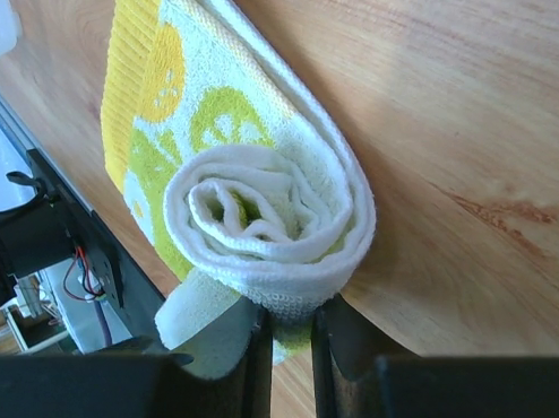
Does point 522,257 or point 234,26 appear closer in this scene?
point 522,257

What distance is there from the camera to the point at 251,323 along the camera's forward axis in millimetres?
95

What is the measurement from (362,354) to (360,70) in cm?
7.0

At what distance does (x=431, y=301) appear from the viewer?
119 millimetres

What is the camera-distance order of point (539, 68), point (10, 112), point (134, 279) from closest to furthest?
1. point (539, 68)
2. point (134, 279)
3. point (10, 112)

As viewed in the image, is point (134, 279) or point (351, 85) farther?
point (134, 279)

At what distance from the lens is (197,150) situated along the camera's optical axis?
153 millimetres

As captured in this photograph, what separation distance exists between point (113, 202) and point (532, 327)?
0.296 metres

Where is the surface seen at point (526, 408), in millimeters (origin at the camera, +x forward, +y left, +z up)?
(30, -18, -15)

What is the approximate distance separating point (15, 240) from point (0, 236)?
0.44 inches

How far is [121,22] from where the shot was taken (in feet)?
0.498

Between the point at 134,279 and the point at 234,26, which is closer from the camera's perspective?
the point at 234,26

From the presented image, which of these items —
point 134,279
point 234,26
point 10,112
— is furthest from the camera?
point 10,112

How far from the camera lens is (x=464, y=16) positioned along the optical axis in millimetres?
85

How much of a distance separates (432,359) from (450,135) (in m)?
0.075

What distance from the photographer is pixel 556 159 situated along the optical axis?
0.268 ft

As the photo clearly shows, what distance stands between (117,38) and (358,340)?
0.134 meters

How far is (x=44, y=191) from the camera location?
449 mm

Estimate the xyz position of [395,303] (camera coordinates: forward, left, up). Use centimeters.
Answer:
(13.1, -3.5, -2.9)

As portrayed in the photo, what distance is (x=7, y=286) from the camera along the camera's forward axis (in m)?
0.387

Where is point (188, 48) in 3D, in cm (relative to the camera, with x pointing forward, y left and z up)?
(13.5, 2.8, 4.9)

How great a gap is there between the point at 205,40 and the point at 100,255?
0.308 meters

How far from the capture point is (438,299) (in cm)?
11.7
